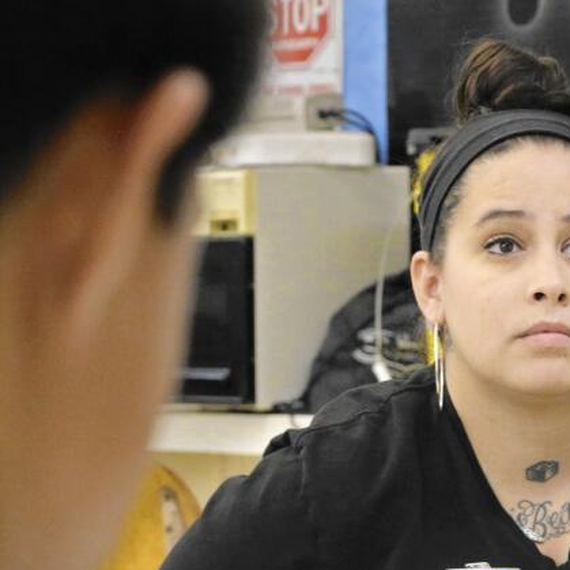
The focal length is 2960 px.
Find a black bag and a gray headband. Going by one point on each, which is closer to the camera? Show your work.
Black bag: pixel (362, 343), depth: about 301.3 cm
Gray headband: pixel (493, 138), depth: about 224.0 cm
Compare the depths: 224.0 < 301.3
Answer: gray headband
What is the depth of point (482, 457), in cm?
221.9
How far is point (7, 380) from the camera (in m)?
1.085
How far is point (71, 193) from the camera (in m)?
1.083
